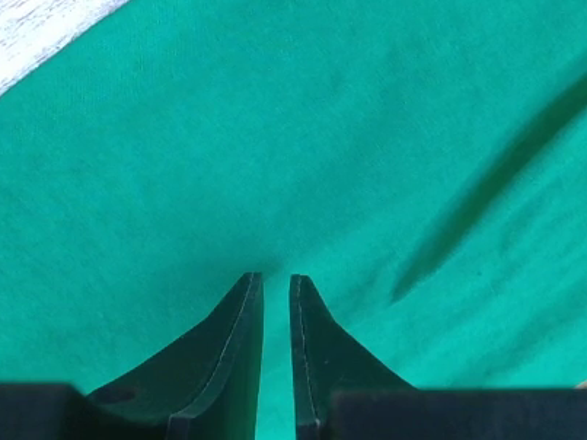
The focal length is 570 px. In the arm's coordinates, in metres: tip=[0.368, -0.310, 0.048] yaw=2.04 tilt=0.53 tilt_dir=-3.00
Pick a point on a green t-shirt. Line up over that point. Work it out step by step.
Green t-shirt: at (414, 77)
Spot straight below the gripper: (262, 242)
Error right in the picture ≈ 0.044 m
Error up in the picture ≈ 0.049 m
Picture right, in the arm's axes = (cos(yaw), sin(yaw)) = (cos(2.04), sin(2.04)) = (-0.452, 0.892)
Picture up, in the arm's axes = (-sin(yaw), cos(yaw)) = (-0.892, -0.452)
Move = error right × picture right + error up × picture up = 0.044 × (-0.452, 0.892) + 0.049 × (-0.892, -0.452) = (-0.064, 0.017) m
Target = tip + move = (0.368, -0.310) + (-0.064, 0.017) = (0.304, -0.293) m
Length of the move = √((-0.064)² + 0.017²) = 0.066 m
Lined up before moving (within 0.02 m)? 0.066 ≥ 0.02, so no
